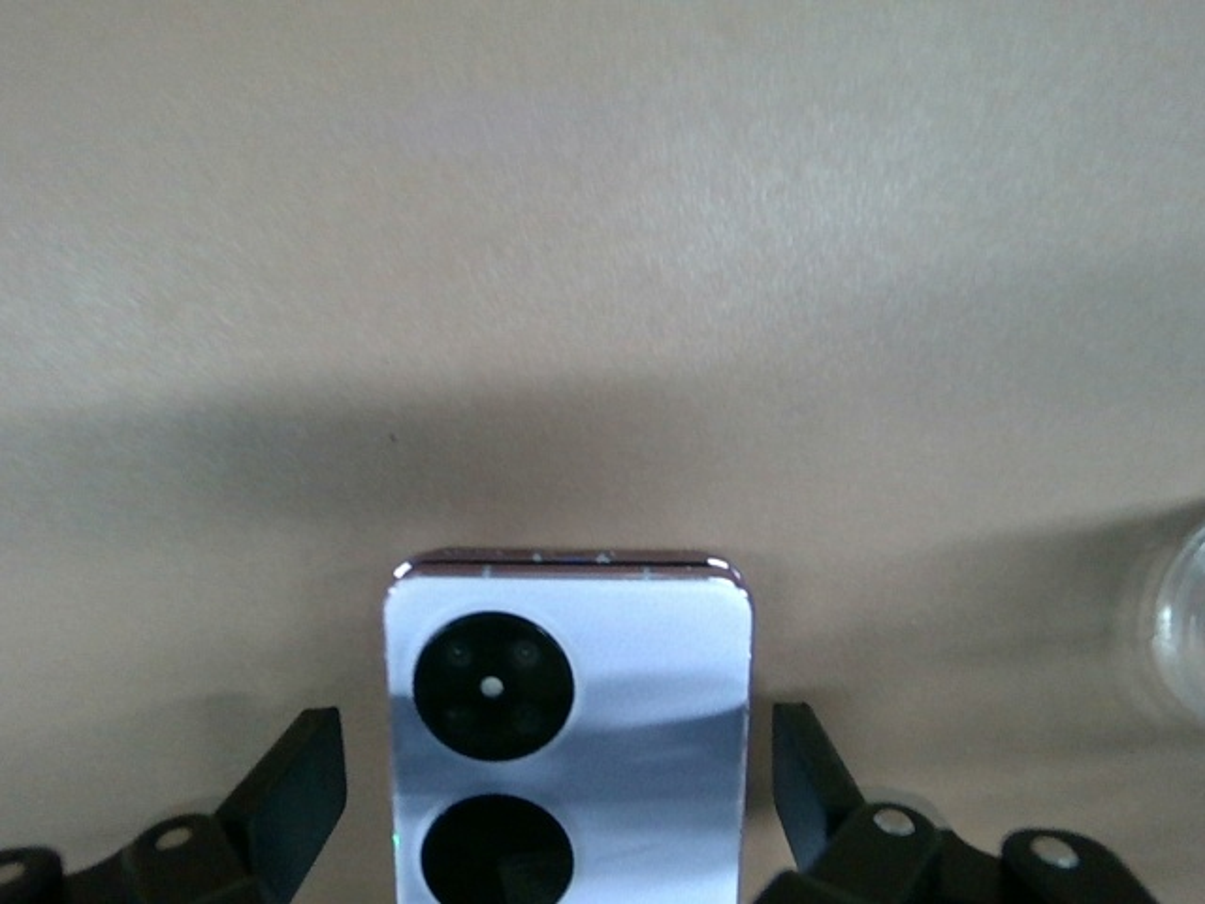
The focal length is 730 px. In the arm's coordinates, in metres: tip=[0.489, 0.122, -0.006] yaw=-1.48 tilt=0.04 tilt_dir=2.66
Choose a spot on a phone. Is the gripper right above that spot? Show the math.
Phone: pixel (567, 631)
Spot straight below the gripper: (559, 720)
Offset right in the image ≈ 0.003 m
Offset up in the image ≈ 0.027 m
Image right, in the arm's axes = (cos(yaw), sin(yaw)) = (cos(-1.48), sin(-1.48)) = (0.091, -0.996)
Image up, in the arm's axes = (-sin(yaw), cos(yaw)) = (0.996, 0.091)
Move = offset right × image right + offset up × image up = 0.003 × (0.091, -0.996) + 0.027 × (0.996, 0.091) = (0.027, -0.001) m
Goal = tip + move = (0.489, 0.122) + (0.027, -0.001) = (0.516, 0.121) m
Length of the move = √(0.027² + (-0.001)²) = 0.027 m
Lined up (within 0.02 m)? 0.027 ≥ 0.02, so no
